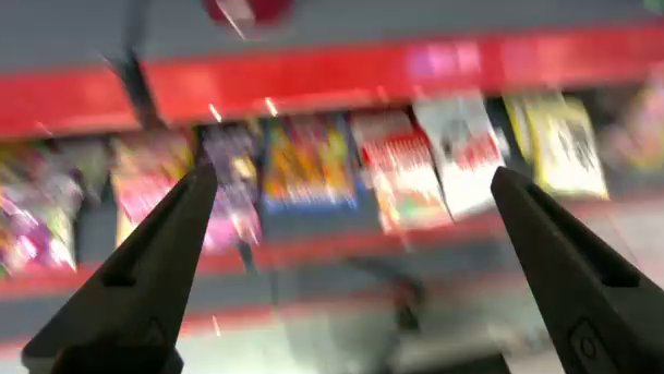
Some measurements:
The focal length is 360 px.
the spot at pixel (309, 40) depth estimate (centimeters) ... 24.6
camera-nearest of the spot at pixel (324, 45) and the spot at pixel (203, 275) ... spot at pixel (324, 45)
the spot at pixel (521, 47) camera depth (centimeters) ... 25.9
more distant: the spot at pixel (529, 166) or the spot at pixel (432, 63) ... spot at pixel (529, 166)
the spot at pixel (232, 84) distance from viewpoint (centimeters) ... 24.7
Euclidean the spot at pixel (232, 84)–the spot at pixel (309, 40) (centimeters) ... 6.0
